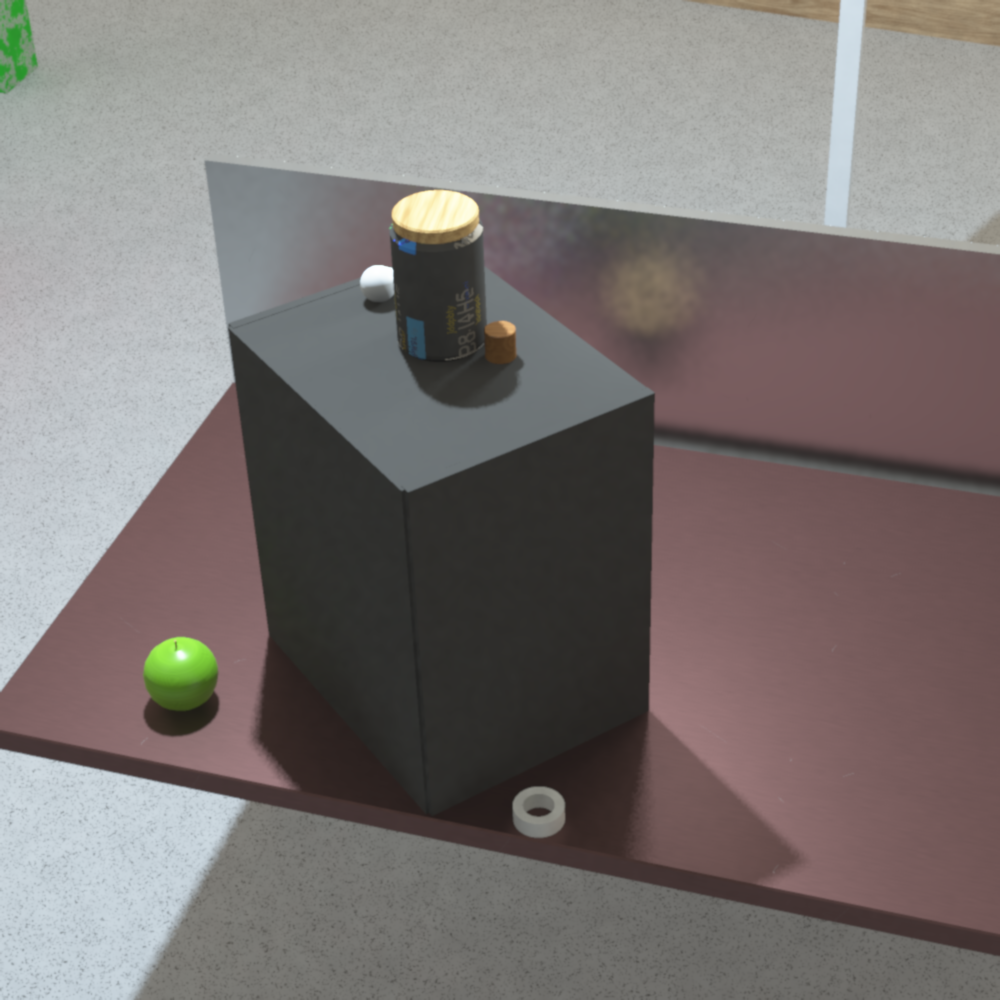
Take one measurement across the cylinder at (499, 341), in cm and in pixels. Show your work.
Actual span ≈ 4.1 cm
Edges: (499, 321), (501, 363)
Span in pixels = sqrt((501 - 499)^2 + (363 - 321)^2) = 42 px
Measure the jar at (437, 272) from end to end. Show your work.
Actual span ≈ 16.3 cm
Edges: (433, 191), (443, 361)
Span in pixels = sqrt((443 - 433)^2 + (361 - 191)^2) = 170 px
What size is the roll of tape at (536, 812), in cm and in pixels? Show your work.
Actual span ≈ 5.1 cm
Edges: (513, 812), (564, 812)
Span in pixels = 564 - 513 = 51 px
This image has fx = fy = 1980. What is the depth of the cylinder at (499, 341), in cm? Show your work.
Depth = focal length * actual span / span in pixels = 1980 * 4.1 / 42 = 193.3 cm
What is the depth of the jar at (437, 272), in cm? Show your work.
Depth = focal length * actual span / span in pixels = 1980 * 16.3 / 170 = 189.8 cm
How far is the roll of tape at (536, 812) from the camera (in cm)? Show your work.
Depth = focal length * actual span / span in pixels = 1980 * 5.1 / 51 = 198.0 cm
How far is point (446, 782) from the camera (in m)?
1.979
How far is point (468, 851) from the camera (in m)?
2.964
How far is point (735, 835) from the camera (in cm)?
195.8
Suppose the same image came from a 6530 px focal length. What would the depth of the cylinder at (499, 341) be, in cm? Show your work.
Depth = focal length * actual span / span in pixels = 6530 * 4.1 / 42 = 637.5 cm
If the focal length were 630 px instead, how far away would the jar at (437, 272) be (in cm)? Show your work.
Depth = focal length * actual span / span in pixels = 630 * 16.3 / 170 = 60.4 cm
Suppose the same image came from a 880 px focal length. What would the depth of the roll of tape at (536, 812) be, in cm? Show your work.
Depth = focal length * actual span / span in pixels = 880 * 5.1 / 51 = 88.0 cm
